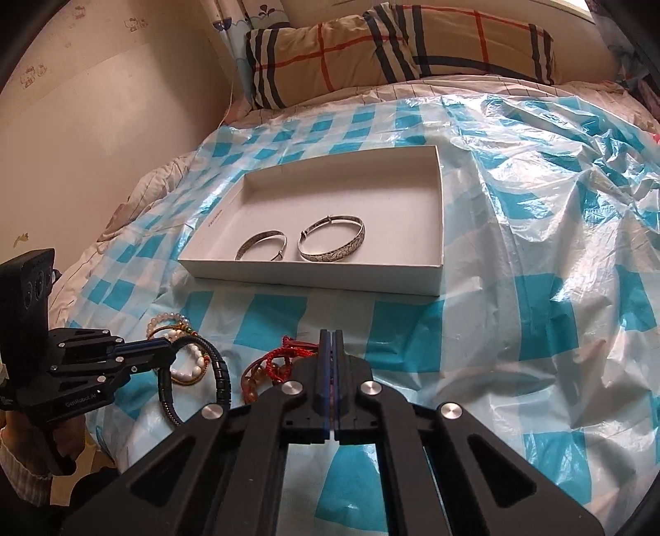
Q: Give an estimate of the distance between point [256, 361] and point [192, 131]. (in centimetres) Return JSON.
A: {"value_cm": 113.8}
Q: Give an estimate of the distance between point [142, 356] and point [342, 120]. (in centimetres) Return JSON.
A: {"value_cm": 63.8}
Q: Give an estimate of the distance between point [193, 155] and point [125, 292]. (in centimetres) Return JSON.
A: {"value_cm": 62.4}
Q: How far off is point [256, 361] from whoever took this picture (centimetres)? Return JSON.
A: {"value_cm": 17.6}
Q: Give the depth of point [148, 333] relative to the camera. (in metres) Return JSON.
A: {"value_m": 0.225}
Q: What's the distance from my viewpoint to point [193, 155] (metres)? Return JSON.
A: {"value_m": 0.724}
